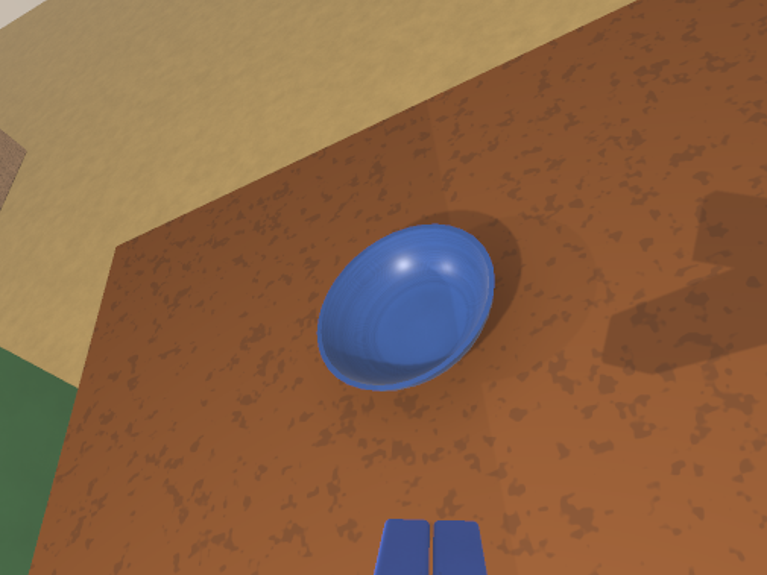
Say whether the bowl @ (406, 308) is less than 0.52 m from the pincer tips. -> Yes.
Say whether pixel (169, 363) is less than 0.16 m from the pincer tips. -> No.
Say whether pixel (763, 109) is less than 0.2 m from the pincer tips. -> No.
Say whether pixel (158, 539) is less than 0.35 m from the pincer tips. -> Yes.
